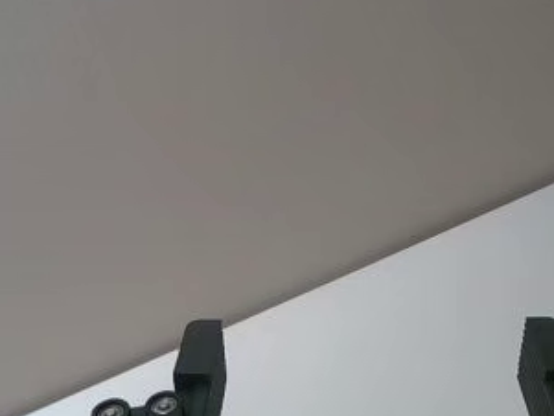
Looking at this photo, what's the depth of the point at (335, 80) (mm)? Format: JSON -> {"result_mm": 410}
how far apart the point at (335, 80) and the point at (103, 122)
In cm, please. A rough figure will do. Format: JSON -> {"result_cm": 13}
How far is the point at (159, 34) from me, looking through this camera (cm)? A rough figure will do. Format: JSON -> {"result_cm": 37}
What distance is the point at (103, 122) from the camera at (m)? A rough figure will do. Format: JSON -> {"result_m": 0.38}
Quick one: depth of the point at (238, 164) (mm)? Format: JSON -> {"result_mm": 410}
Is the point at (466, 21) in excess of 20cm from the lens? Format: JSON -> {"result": true}
